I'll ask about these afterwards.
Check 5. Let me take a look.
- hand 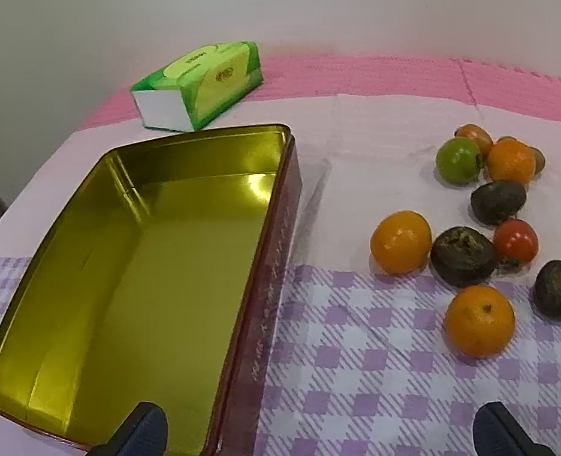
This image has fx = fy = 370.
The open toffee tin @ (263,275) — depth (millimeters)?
~184 mm

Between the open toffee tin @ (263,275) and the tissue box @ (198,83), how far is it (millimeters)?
~269 mm

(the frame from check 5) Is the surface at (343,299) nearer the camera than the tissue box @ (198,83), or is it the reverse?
the surface at (343,299)

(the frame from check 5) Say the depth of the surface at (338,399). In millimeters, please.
~168 mm

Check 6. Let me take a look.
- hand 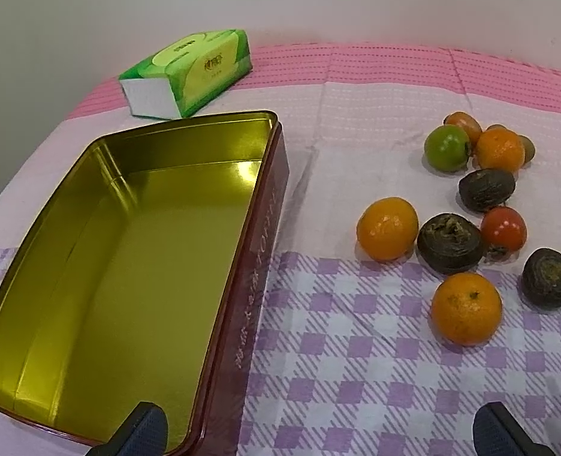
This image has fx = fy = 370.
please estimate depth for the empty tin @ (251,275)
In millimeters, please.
~191 mm

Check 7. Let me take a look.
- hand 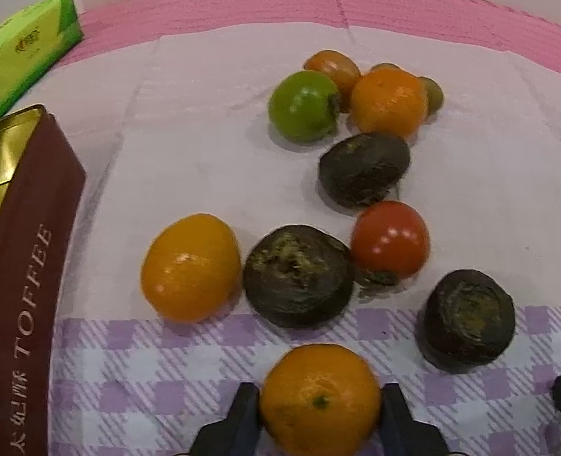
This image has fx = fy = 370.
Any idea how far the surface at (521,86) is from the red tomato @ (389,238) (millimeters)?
~217 mm

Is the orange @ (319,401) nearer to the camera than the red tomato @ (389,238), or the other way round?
the orange

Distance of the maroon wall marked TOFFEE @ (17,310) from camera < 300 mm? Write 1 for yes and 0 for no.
1

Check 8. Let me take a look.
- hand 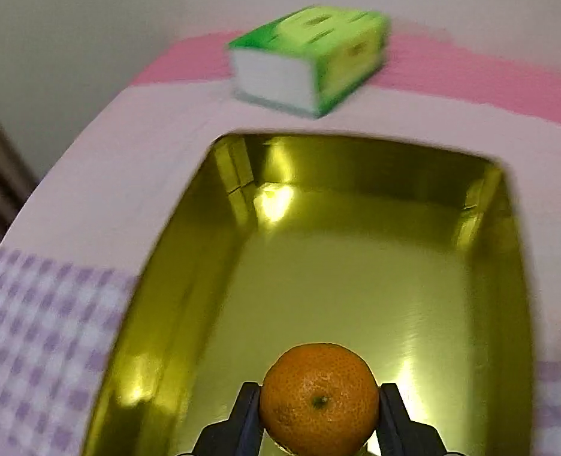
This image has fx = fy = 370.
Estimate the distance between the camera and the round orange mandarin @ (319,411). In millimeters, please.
~91 mm

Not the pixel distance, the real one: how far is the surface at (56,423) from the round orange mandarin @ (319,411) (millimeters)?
~178 mm

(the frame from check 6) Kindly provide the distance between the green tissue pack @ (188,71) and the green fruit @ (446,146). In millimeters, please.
~268 mm

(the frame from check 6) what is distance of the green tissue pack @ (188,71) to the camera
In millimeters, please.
~362 mm

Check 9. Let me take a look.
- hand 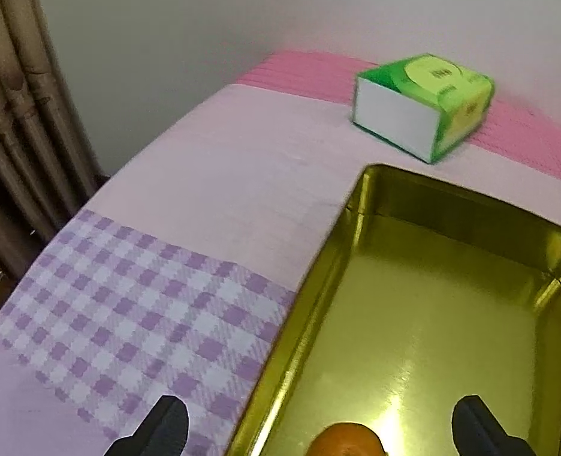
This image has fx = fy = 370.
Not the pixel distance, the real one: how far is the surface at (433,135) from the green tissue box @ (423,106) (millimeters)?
~27 mm

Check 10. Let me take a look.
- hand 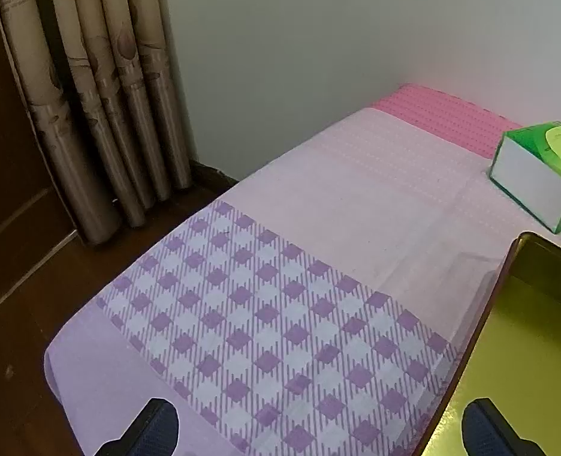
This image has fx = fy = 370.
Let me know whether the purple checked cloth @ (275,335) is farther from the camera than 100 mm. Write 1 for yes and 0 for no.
1

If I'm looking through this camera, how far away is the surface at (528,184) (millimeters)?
~297 mm

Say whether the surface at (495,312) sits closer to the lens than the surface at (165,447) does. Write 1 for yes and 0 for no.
0

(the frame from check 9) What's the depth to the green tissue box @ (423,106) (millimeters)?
~289 mm

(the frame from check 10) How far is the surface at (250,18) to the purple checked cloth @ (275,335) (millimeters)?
~677 mm

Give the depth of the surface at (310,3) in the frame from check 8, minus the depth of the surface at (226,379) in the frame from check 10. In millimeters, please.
209 mm

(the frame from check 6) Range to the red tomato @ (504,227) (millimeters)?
~191 mm

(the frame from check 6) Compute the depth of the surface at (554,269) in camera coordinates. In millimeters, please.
~168 mm

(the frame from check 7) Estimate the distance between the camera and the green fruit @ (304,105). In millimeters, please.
~165 mm

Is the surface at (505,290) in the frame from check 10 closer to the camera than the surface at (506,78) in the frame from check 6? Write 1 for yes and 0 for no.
1

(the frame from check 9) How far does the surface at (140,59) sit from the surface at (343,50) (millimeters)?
~429 mm

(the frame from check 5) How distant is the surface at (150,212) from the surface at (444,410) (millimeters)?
~265 mm

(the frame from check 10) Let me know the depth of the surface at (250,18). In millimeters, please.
~675 mm

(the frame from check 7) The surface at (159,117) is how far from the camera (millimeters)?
~208 mm

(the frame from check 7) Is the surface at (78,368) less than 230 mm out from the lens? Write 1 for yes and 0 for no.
1

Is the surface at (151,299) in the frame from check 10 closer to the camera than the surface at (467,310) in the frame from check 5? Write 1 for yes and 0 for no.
0

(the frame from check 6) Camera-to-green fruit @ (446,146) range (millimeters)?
~245 mm

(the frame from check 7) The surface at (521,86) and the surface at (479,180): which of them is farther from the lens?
the surface at (521,86)

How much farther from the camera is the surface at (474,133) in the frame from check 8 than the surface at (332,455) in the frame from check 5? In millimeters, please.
125 mm

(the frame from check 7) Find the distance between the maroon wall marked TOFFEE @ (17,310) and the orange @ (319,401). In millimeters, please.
~118 mm

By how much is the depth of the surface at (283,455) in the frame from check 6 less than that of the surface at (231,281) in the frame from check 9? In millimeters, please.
87 mm

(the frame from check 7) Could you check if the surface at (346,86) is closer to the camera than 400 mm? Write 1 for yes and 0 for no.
1

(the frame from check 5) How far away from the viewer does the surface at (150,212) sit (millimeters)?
~303 mm

